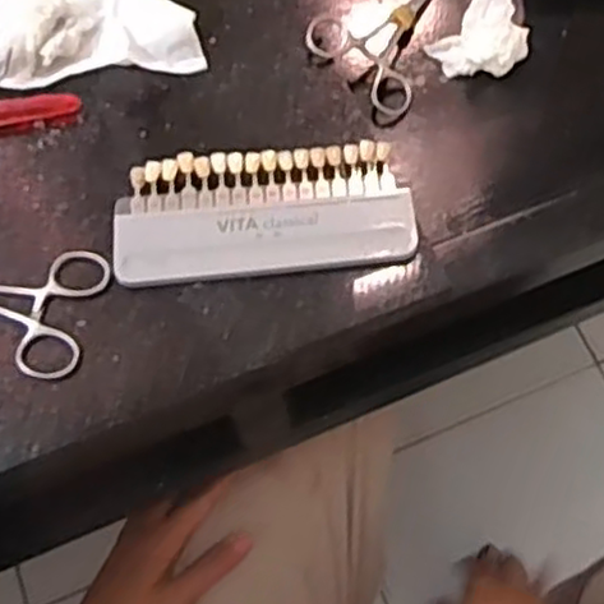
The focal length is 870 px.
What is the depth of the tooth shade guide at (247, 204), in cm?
43.9
